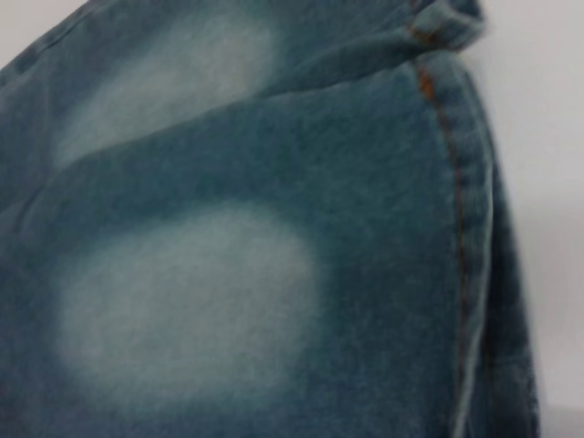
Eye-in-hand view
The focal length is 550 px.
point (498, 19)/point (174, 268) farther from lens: Point (174, 268)
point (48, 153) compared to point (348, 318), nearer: Point (348, 318)
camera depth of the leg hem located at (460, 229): 20.9cm
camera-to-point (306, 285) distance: 24.0cm
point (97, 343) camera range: 30.5cm
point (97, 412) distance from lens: 29.4cm
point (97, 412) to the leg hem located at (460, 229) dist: 21.1cm
